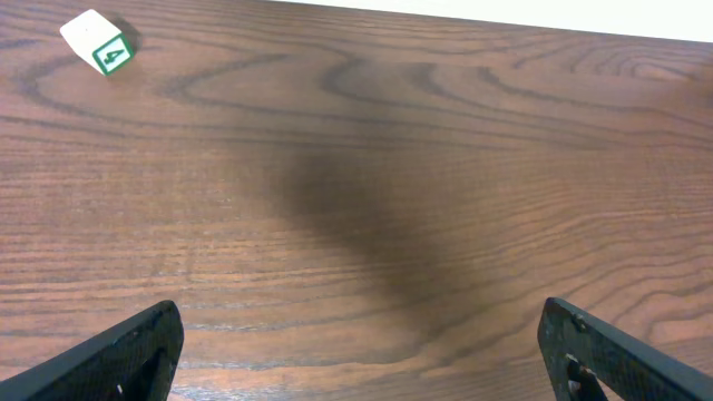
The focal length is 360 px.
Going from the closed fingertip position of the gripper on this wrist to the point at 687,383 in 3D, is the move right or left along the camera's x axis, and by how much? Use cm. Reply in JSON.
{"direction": "right", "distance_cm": 5.6}

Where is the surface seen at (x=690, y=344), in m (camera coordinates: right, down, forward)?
(0.313, 0.135, 0.333)

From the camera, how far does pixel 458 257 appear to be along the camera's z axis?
0.31 meters

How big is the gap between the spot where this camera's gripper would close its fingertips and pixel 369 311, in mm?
194

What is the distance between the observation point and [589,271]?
1.096 ft

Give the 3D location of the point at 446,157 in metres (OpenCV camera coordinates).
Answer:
(0.087, -0.039, 0.338)

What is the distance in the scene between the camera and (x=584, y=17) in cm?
41.7

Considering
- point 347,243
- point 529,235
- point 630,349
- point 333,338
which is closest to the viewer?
point 630,349

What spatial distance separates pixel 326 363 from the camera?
26.4cm

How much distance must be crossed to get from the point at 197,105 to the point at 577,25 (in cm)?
43.8

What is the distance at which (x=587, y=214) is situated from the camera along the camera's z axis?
353 mm

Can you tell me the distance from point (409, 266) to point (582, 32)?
1.216 feet

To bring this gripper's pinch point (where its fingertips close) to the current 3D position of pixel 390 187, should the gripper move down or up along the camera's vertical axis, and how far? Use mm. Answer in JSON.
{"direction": "up", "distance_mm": 45}

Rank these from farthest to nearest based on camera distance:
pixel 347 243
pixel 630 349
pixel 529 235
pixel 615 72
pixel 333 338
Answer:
1. pixel 615 72
2. pixel 529 235
3. pixel 347 243
4. pixel 333 338
5. pixel 630 349

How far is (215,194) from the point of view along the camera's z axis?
11.15 inches

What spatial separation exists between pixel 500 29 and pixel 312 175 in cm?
28.3

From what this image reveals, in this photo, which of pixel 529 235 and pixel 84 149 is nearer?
pixel 84 149

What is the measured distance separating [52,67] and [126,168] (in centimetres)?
10.6

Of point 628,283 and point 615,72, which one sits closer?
point 628,283

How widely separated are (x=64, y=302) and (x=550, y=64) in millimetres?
502

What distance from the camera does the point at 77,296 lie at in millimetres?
243

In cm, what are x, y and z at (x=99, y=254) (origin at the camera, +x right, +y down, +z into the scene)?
(-17.9, 3.9, 25.3)

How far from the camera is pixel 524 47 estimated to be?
1.329ft

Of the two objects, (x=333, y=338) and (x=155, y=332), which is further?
(x=333, y=338)

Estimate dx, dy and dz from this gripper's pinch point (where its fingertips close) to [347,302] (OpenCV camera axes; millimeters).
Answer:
(-5, 45, 185)

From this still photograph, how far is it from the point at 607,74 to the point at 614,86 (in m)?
0.02

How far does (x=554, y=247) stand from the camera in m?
0.33
